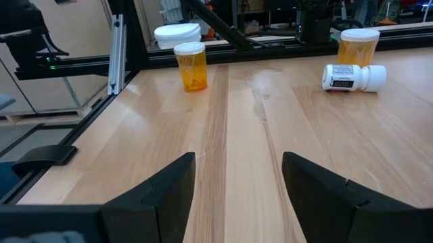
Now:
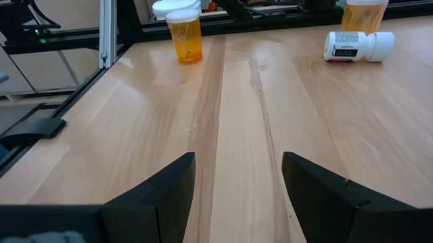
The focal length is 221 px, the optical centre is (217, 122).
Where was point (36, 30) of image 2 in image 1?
[47, 58]
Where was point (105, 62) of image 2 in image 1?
[113, 89]
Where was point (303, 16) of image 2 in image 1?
[301, 47]
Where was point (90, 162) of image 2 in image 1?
[102, 189]
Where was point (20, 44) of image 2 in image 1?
[31, 70]
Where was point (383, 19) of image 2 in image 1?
[377, 52]
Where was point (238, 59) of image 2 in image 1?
[241, 88]
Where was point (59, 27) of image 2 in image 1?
[68, 55]
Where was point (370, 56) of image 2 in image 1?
[365, 87]
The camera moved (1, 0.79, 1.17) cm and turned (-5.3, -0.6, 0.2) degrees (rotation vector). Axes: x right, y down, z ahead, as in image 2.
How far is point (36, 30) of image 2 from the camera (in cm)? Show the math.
Same point in image 1: (47, 58)
Lens distortion: small
Without the rotation = (47, 58) rotated by (5.3, 0.6, -0.2) degrees = (45, 36)
Disparity in x = 45 - 36 = 9 px, too small to triangulate
Estimated depth ≈ 45.0 cm
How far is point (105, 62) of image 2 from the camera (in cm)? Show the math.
Same point in image 1: (113, 89)
Lens distortion: small
Without the rotation = (113, 89) rotated by (5.3, 0.6, -0.2) degrees = (114, 68)
Disparity in x = 114 - 105 = 9 px, too small to triangulate
Estimated depth ≈ 35.6 cm
